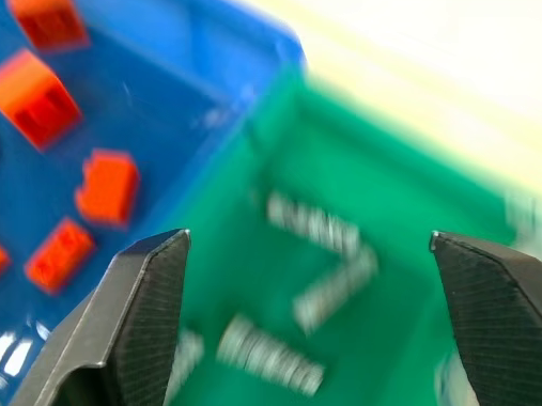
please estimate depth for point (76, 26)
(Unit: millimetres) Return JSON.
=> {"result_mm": 226}
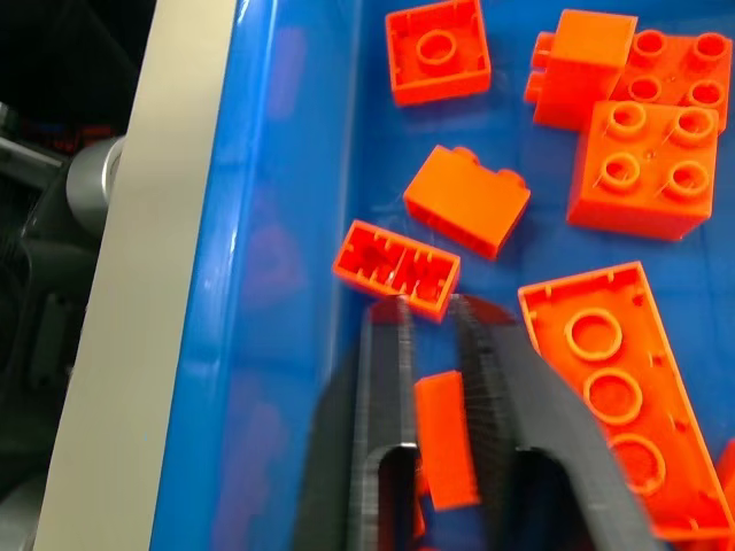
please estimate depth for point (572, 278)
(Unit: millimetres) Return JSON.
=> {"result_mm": 120}
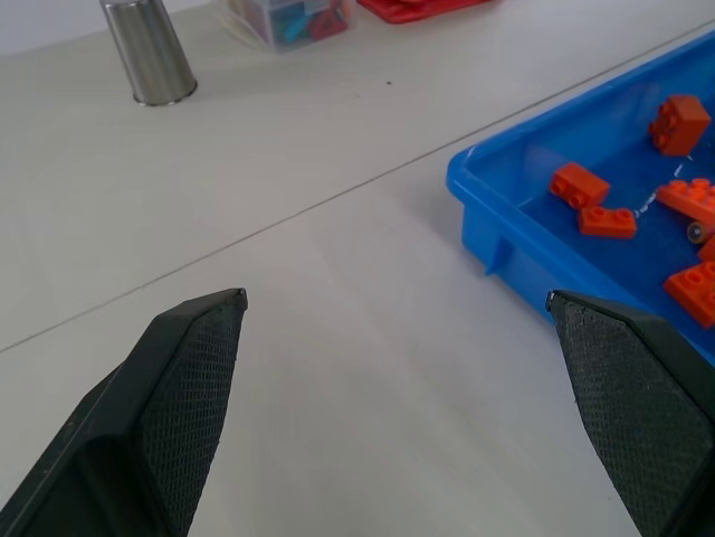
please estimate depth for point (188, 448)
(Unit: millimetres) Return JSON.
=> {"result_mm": 70}
